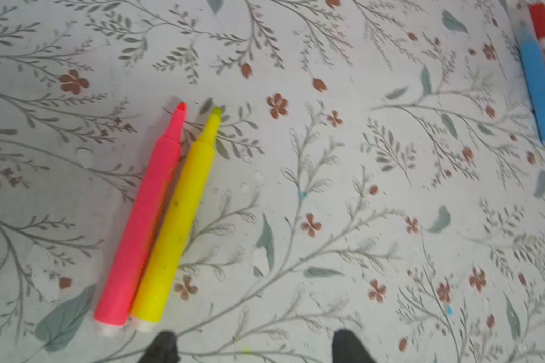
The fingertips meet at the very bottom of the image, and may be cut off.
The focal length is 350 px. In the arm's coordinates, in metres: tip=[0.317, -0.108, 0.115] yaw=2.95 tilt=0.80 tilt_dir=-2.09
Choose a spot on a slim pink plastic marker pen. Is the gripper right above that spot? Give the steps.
Slim pink plastic marker pen: pixel (143, 220)
Going straight down, the gripper lands at: (192, 302)
Error right in the picture ≈ -0.029 m
Error up in the picture ≈ 0.041 m
Picture right, in the arm's axes = (cos(yaw), sin(yaw)) = (cos(2.95), sin(2.95)) = (-0.982, 0.190)
Picture up, in the arm's axes = (-sin(yaw), cos(yaw)) = (-0.190, -0.982)
Move = error right · picture right + error up · picture up = -0.029 · (-0.982, 0.190) + 0.041 · (-0.190, -0.982) = (0.021, -0.046) m
Goal = tip + move = (0.317, -0.108) + (0.021, -0.046) = (0.338, -0.154) m
Length of the move = √(0.021² + (-0.046)²) = 0.051 m
Lined up (within 0.02 m)? 0.051 ≥ 0.02, so no
